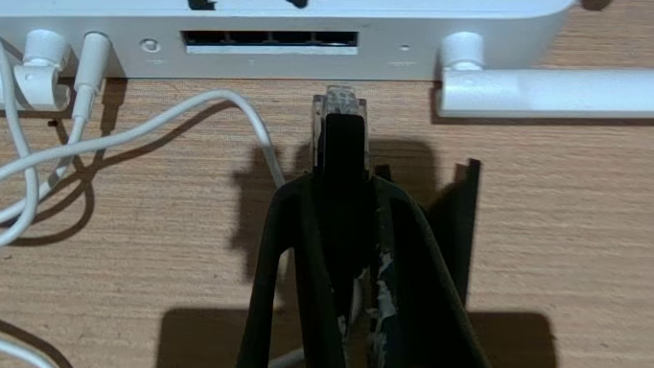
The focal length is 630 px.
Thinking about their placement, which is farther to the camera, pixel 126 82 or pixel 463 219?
pixel 126 82

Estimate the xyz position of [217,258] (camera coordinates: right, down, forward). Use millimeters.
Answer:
(-35, 24, 196)

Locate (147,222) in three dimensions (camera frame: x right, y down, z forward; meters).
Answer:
(-0.059, 0.013, 0.201)

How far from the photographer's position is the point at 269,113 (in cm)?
21.7

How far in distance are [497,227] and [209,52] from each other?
0.357 feet

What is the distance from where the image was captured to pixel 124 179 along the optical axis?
207mm

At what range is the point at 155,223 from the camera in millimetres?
201

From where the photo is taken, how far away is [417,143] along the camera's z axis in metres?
0.212

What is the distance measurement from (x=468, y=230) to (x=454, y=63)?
5.3cm

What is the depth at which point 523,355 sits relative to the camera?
0.181m

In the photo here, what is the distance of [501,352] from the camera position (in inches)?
7.16

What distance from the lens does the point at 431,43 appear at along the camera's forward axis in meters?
0.202

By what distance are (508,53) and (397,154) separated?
1.85 inches

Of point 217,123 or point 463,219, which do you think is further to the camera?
point 217,123

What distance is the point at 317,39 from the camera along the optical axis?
0.206m

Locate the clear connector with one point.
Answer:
[337,103]

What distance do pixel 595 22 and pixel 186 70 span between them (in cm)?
14.6
